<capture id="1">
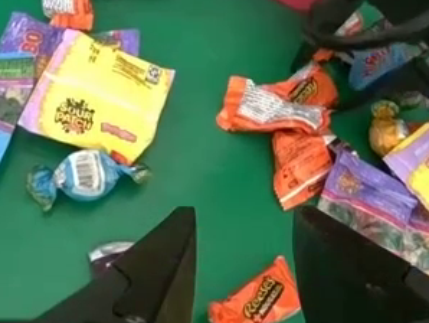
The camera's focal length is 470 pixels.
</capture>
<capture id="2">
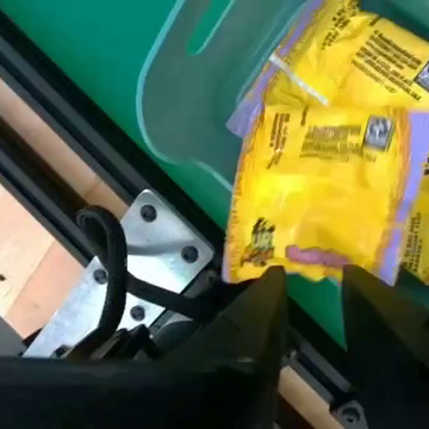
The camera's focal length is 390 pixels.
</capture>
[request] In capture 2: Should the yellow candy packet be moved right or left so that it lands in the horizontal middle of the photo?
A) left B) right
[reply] A
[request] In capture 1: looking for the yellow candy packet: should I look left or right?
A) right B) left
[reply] B
